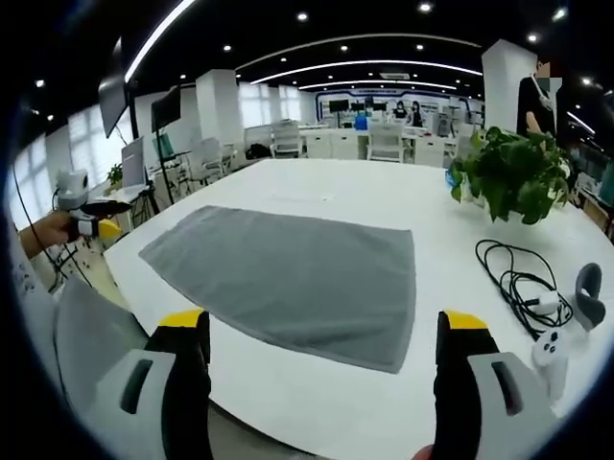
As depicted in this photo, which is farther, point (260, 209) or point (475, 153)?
point (260, 209)

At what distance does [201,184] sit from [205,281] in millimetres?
3279

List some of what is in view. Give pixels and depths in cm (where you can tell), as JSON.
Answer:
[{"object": "small controller", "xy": [550, 355]}, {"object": "potted green plant", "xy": [513, 172]}, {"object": "table", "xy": [384, 193], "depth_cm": 67.0}, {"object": "black cable", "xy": [513, 283]}]

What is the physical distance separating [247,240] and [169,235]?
309 mm

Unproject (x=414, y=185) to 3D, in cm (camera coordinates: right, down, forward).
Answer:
(38.2, -15.0, 72.7)

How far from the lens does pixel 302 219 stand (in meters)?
0.545

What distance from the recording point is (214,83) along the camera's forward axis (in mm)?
3327

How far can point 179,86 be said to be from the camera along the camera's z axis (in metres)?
1.268

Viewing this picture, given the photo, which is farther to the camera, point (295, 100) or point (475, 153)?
point (295, 100)

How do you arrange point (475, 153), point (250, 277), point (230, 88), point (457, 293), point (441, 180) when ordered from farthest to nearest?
point (230, 88), point (441, 180), point (475, 153), point (250, 277), point (457, 293)

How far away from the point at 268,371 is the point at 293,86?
7.495 metres

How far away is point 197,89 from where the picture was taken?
11.283 ft

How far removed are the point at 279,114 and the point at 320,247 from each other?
22.144 feet

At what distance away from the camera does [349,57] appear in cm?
387.4

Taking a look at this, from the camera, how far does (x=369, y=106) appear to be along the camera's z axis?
5.153 m

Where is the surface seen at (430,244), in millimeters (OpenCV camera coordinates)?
(253, 48, 406)

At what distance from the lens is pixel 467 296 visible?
0.872ft

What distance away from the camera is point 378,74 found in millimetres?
5107
